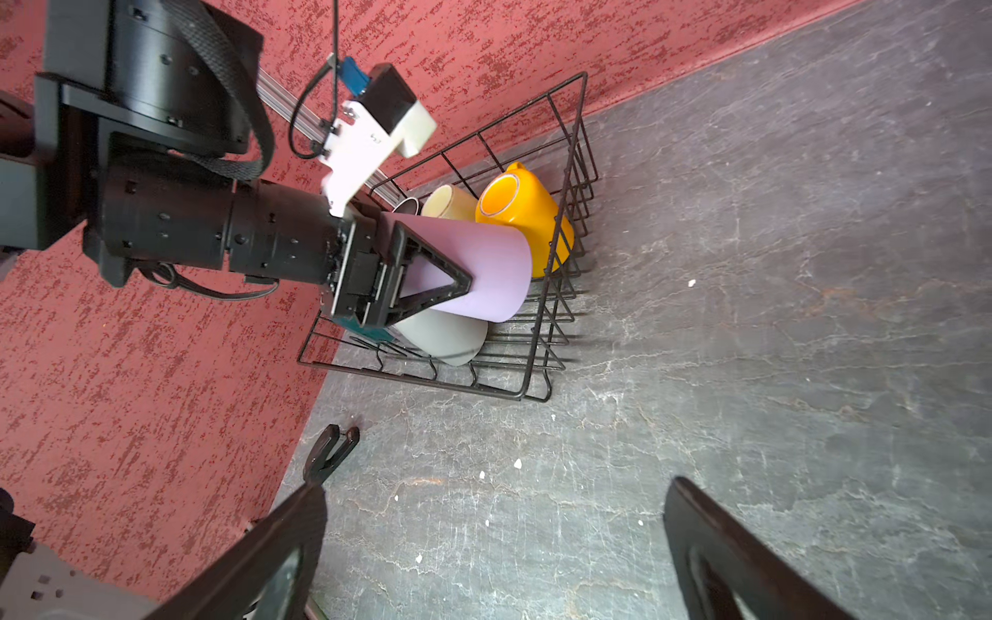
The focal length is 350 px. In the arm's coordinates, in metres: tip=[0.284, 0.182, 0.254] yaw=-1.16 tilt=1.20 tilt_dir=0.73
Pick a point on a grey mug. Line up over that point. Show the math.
Grey mug: pixel (446, 338)
Going straight down, the gripper lands at: (703, 548)
Gap right in the picture: about -0.192 m
Gap up in the picture: about 0.190 m
Picture right, in the arm's axes = (cos(yaw), sin(yaw)) = (cos(-1.16), sin(-1.16)) = (0.399, -0.917)
Picture up, in the arm's axes = (-sin(yaw), cos(yaw)) = (0.917, 0.399)
Move = gap right * picture right + gap up * picture up = -0.192 * (0.399, -0.917) + 0.190 * (0.917, 0.399) = (0.098, 0.252) m
Target = tip + move = (0.284, 0.182) + (0.098, 0.252) = (0.382, 0.434) m
Distance to move = sqrt(0.098^2 + 0.252^2) = 0.270 m
Lined up already (within 0.02 m)? 0.270 >= 0.02, so no
